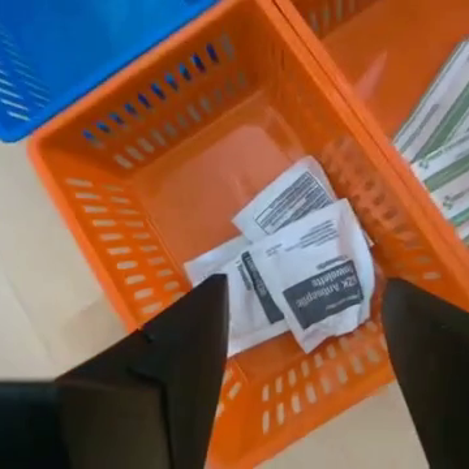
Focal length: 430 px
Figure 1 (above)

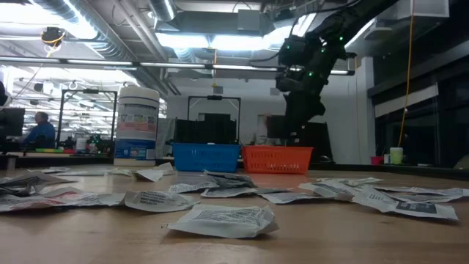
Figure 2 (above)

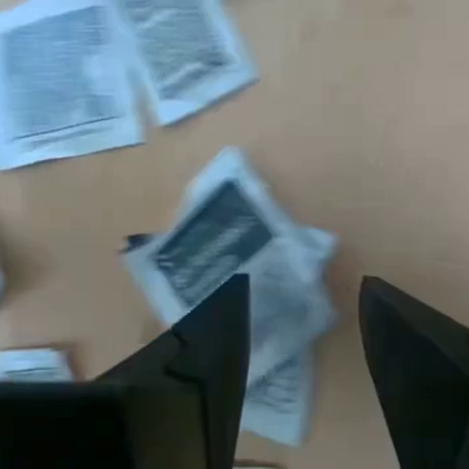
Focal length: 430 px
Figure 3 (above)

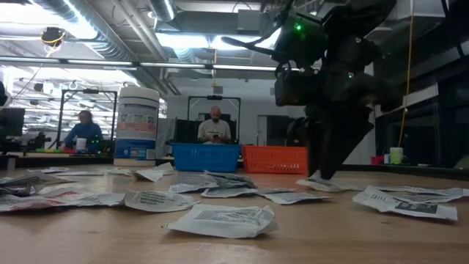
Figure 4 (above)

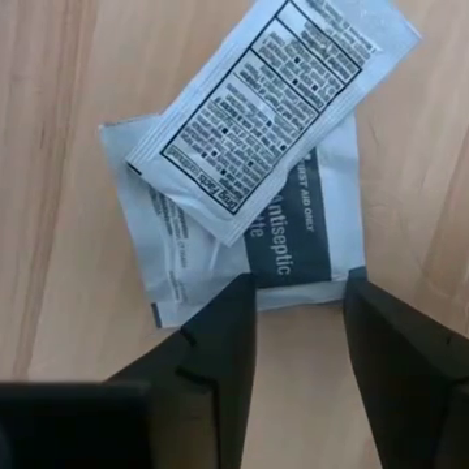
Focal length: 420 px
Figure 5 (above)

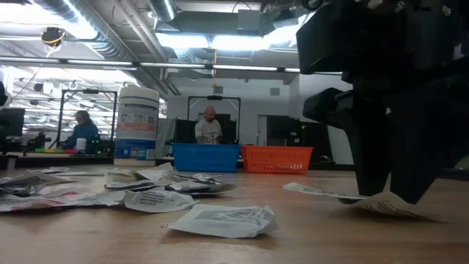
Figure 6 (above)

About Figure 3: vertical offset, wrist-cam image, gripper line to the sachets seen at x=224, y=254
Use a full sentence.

The up/down offset of the sachets seen at x=224, y=254 from the tool axis, in the gripper's frame, is 0.8cm up.

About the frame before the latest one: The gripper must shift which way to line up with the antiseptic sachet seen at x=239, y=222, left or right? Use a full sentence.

The antiseptic sachet seen at x=239, y=222 lies to the gripper's left.

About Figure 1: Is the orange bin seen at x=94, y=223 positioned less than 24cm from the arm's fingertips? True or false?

true

